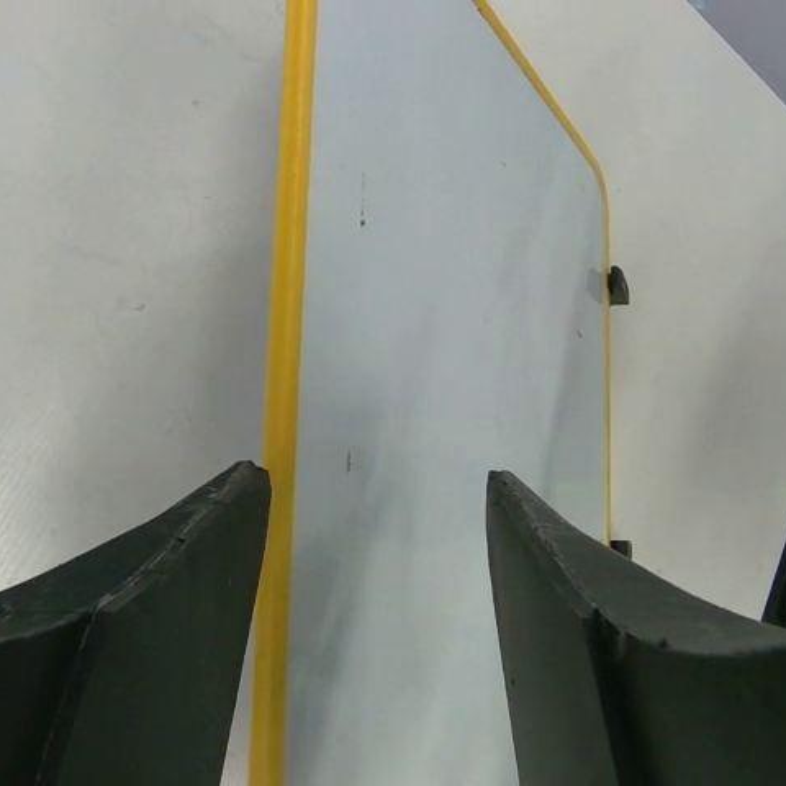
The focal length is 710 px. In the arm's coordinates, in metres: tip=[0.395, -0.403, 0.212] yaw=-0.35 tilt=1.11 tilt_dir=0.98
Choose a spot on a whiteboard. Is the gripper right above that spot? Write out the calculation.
Whiteboard: pixel (451, 343)
Going straight down, the gripper lands at: (328, 487)
Error right in the picture ≈ 0.055 m
Error up in the picture ≈ 0.051 m
Picture right, in the arm's axes = (cos(yaw), sin(yaw)) = (cos(-0.35), sin(-0.35)) = (0.939, -0.343)
Picture up, in the arm's axes = (-sin(yaw), cos(yaw)) = (0.343, 0.939)
Move = error right · picture right + error up · picture up = 0.055 · (0.939, -0.343) + 0.051 · (0.343, 0.939) = (0.069, 0.029) m
New position = tip + move = (0.395, -0.403) + (0.069, 0.029) = (0.464, -0.374) m
Distance to move = √(0.069² + 0.029²) = 0.075 m
Lined up (within 0.02 m)? 0.075 ≥ 0.02, so no
